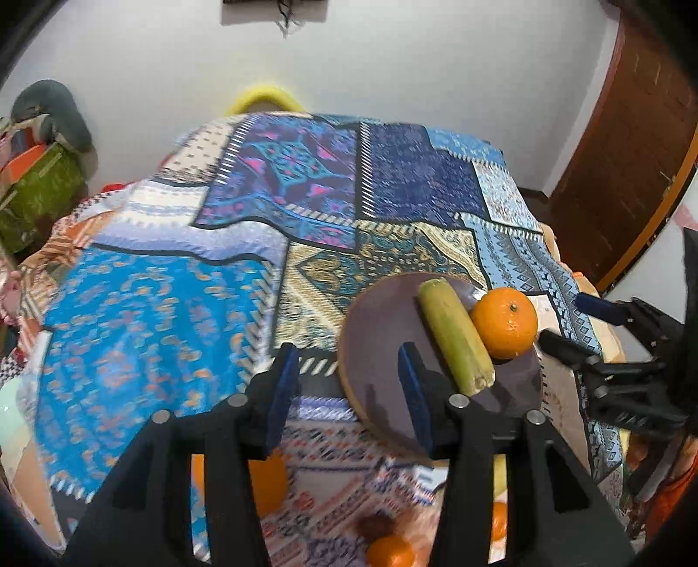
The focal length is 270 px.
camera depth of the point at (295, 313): 23 cm.
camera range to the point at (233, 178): 29 cm.
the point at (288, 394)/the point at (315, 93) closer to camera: The point at (288, 394).
